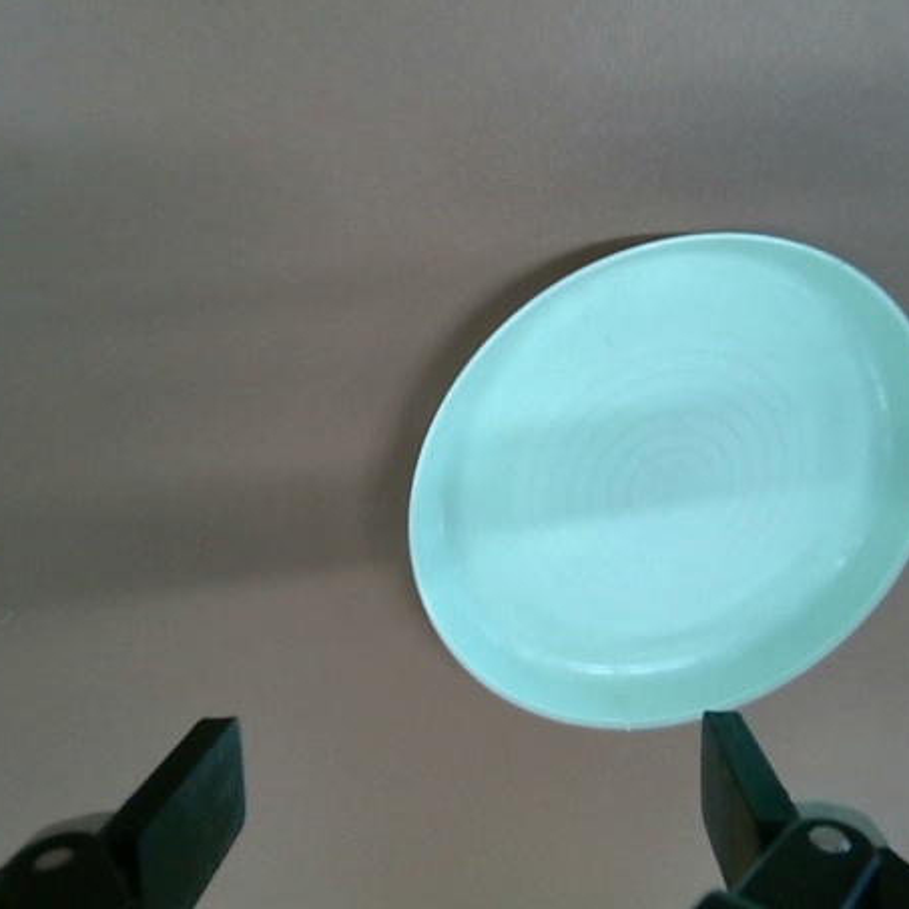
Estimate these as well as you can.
Determine the physical width of the plate near (675, 482). Answer: 0.189 metres
